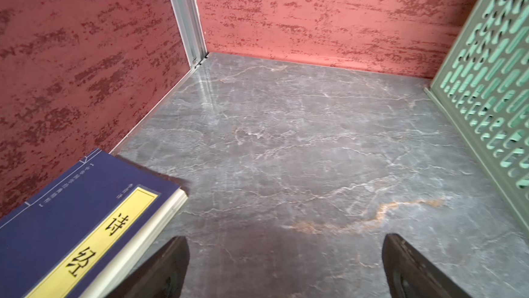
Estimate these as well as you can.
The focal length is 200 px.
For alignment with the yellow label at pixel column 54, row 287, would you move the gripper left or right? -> The yellow label? left.
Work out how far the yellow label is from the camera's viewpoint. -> 144mm, roughly.
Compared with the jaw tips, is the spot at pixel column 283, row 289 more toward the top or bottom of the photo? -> The spot at pixel column 283, row 289 is closer to the bottom edge than the jaw tips.
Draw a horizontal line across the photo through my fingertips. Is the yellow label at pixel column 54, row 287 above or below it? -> In the photo, the yellow label at pixel column 54, row 287 is below the fingertips.
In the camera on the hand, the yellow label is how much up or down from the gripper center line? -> Target offset 71mm down.
